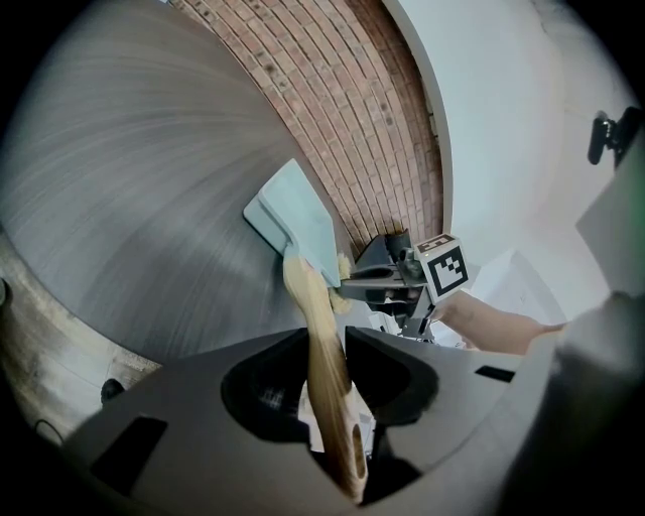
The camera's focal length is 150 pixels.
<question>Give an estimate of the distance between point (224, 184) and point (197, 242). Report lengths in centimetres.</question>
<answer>Looks like 7.2 centimetres.</answer>
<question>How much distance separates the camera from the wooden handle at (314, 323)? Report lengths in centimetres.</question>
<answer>It's 9.4 centimetres away.</answer>
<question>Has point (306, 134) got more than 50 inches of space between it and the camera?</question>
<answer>Nope</answer>
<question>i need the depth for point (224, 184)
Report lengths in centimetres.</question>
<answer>Depth: 12.2 centimetres.</answer>
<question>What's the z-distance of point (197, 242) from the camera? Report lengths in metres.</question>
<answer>Roughly 0.083 metres.</answer>
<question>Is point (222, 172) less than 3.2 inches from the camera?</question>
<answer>Nope</answer>
